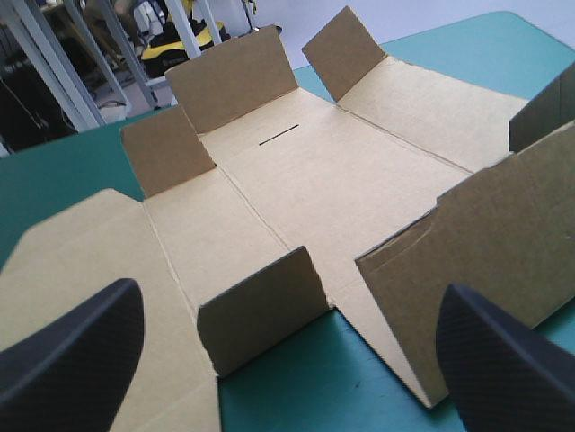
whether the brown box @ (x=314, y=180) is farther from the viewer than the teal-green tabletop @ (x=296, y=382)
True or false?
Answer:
True
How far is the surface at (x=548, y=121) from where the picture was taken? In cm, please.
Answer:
Roughly 32 centimeters
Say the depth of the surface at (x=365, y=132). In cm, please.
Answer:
Roughly 51 centimeters
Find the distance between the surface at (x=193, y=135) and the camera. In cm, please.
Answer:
Roughly 52 centimeters
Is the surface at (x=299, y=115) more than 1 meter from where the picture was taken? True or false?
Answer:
False
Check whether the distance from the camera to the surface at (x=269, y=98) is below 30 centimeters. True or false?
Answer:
False
